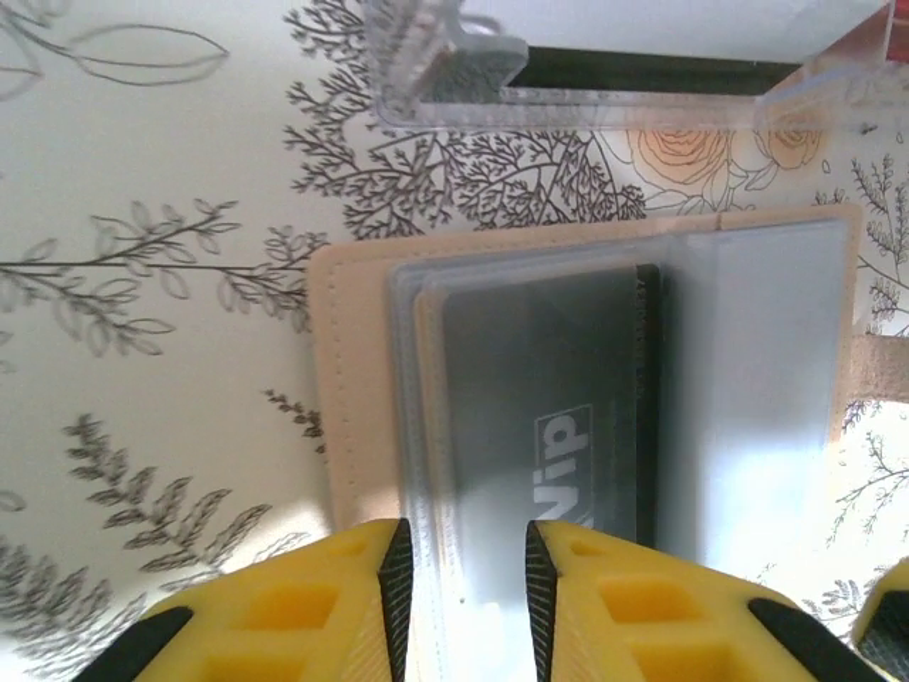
Q: To line the hand up with the black card at x=547, y=412, how far left or right, and how far up or down? Use a full sentence.
A: Move 1.6 centimeters to the right and 1.0 centimeters up to align with the black card at x=547, y=412.
Q: How far ahead, along the approach direction, is the card holder at x=348, y=399 from the gripper fingers? Tell me briefly.
A: Estimated 1.6 centimeters.
Q: In the gripper's frame, what is the left/right and up/down move toward the card holder at x=348, y=399? Tell me briefly.
A: About 2.2 centimeters to the left and 1.9 centimeters up.
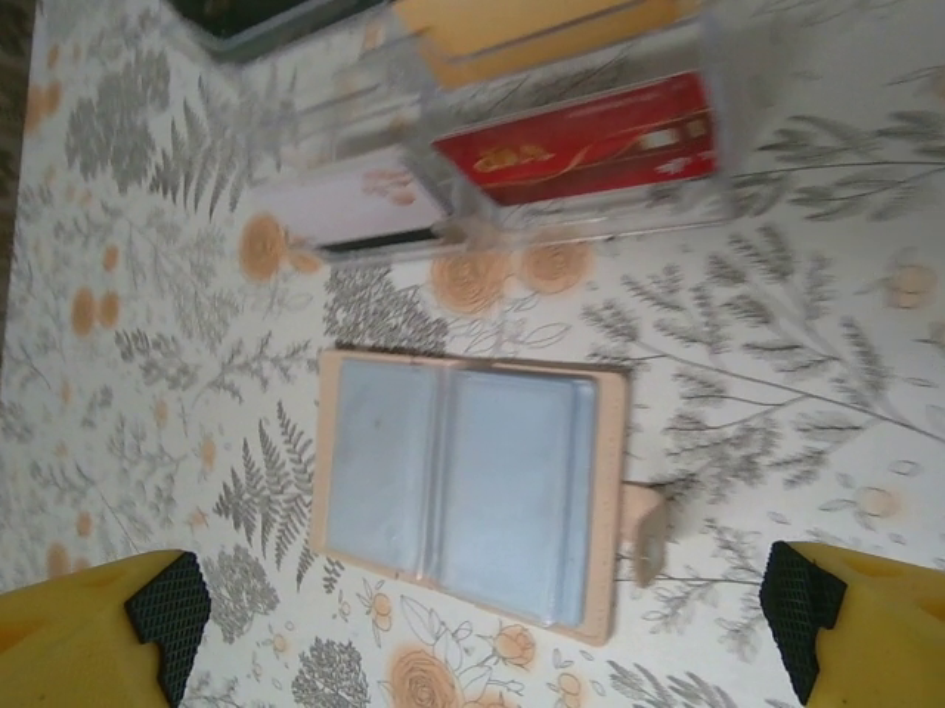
Q: To line the hand up with the pale card at x=368, y=205, how far left or right, and how far up or down? Use a full sentence.
A: Move 4.6 centimeters to the left and 2.5 centimeters up to align with the pale card at x=368, y=205.
Q: How far ahead, along the approach direction, is the pale card at x=368, y=205 from the gripper fingers? Tell me briefly.
A: Estimated 17.9 centimeters.
Q: In the gripper's frame, what is the left/right and up/down move toward the red card at x=576, y=140? Tell me briefly.
A: About 3.3 centimeters to the right and 5.5 centimeters up.
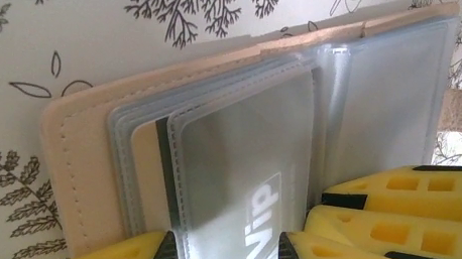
Q: To line the hand up with the grey-looking credit card at x=246, y=196, how far left or right, and how far up or down? Use a full sentence.
A: Move 0.6 centimeters to the right and 0.2 centimeters up to align with the grey-looking credit card at x=246, y=196.
Q: How far ahead, along the approach direction, is the grey-looking credit card at x=246, y=196 from the gripper fingers? Tell me briefly.
A: Estimated 1.7 centimeters.
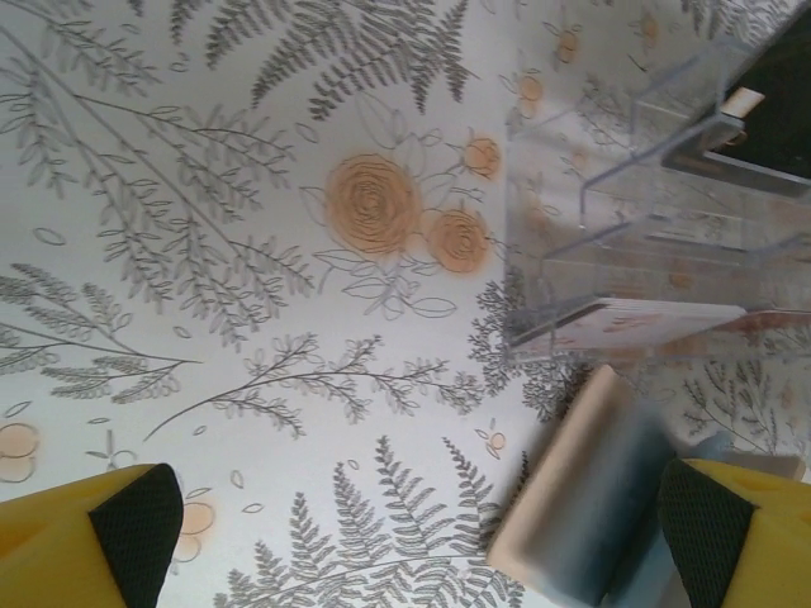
Q: How far ahead, along the approach direction, is the holder at x=621, y=270 from the gripper fingers? Tell me briefly.
A: Estimated 16.7 centimeters.
